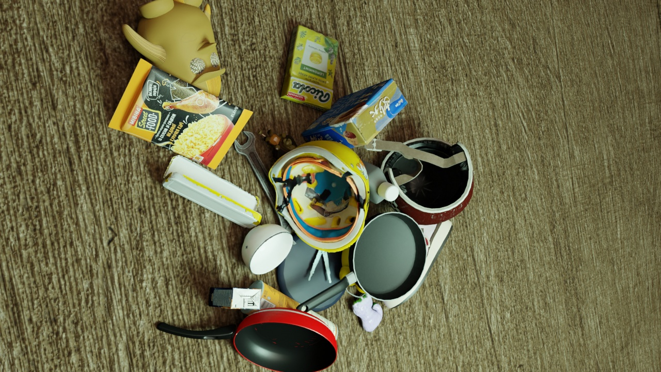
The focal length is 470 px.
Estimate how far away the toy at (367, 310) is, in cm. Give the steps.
Endpoints: (355, 301), (378, 324)
Actual size ≈ 8.3 cm
Size in the image = √((378 - 355)² + (324 - 301)²) = 33 px
Depth = focal length · actual size / size in the image = 470 · 8.3 / 33 = 118.2 cm
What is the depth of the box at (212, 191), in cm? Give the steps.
Endpoints: (167, 168), (261, 216)
Actual size ≈ 21.5 cm
Size in the image = √((261 - 167)² + (216 - 168)²) = 106 px
Depth = focal length · actual size / size in the image = 470 · 21.5 / 106 = 95.3 cm
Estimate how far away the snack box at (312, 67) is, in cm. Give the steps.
Endpoints: (318, 32), (305, 104)
Actual size ≈ 17.3 cm
Size in the image = √((318 - 305)² + (104 - 32)²) = 73 px
Depth = focal length · actual size / size in the image = 470 · 17.3 / 73 = 111.4 cm
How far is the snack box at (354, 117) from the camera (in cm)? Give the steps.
Endpoints: (325, 140), (392, 79)
Actual size ≈ 20.5 cm
Size in the image = √((392 - 325)² + (140 - 79)²) = 91 px
Depth = focal length · actual size / size in the image = 470 · 20.5 / 91 = 105.9 cm
